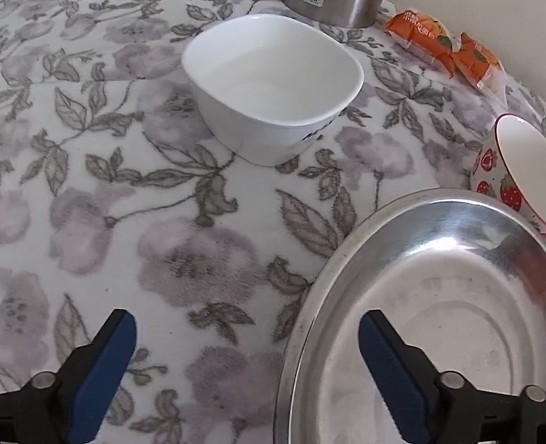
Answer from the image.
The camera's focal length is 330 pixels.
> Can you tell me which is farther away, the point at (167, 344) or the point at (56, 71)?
The point at (56, 71) is further.
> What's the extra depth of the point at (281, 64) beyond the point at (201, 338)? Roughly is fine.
I'd say 7cm.
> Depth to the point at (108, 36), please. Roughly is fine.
I'd say 27cm.
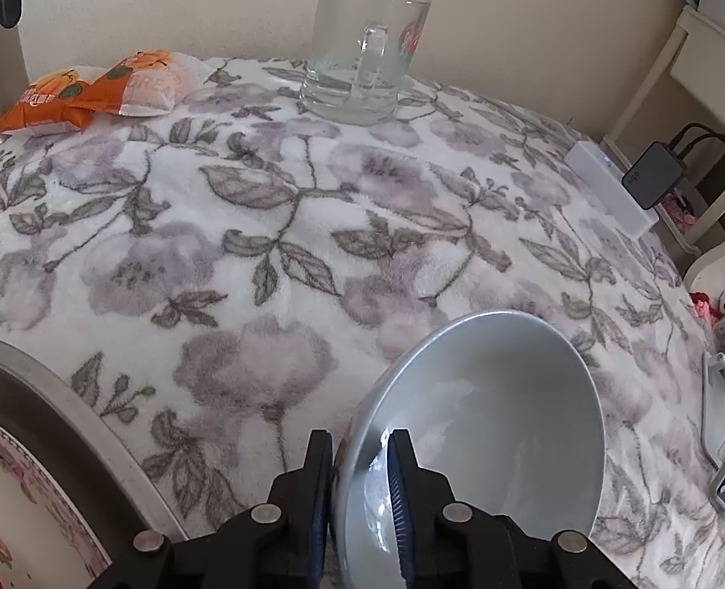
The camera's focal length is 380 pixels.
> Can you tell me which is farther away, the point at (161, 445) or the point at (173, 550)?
The point at (161, 445) is further.
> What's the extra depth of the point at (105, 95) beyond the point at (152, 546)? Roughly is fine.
I'd say 15cm.
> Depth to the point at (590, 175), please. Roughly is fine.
I'd say 33cm.
